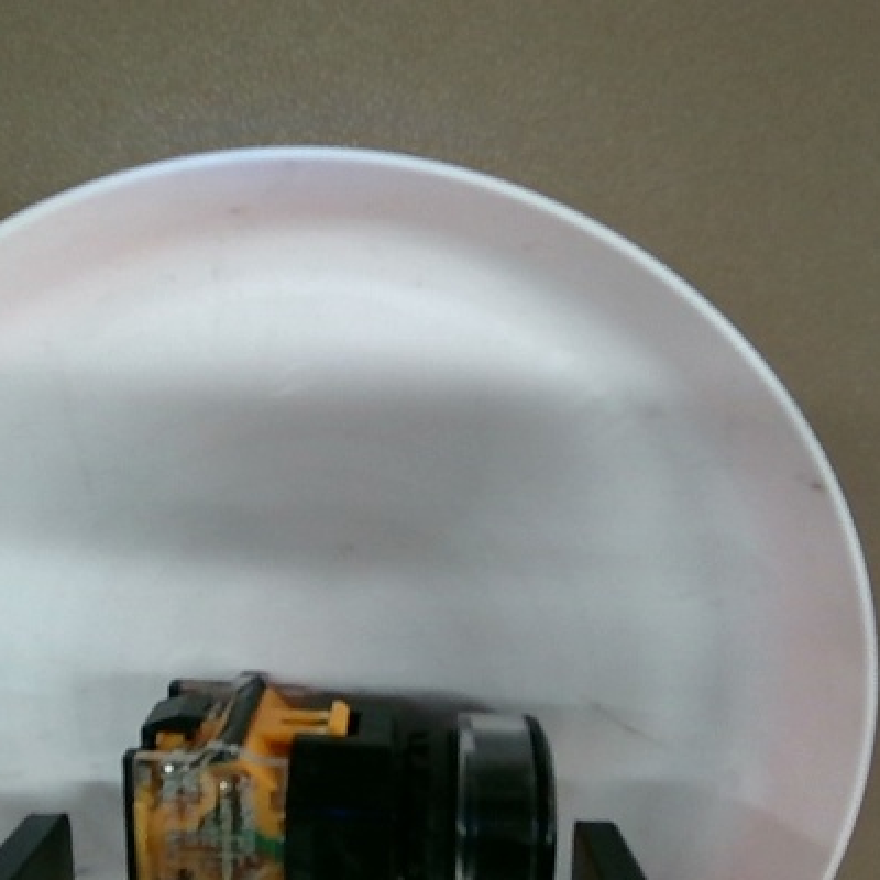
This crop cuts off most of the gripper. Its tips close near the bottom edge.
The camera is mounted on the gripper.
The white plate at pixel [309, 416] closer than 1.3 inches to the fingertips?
no
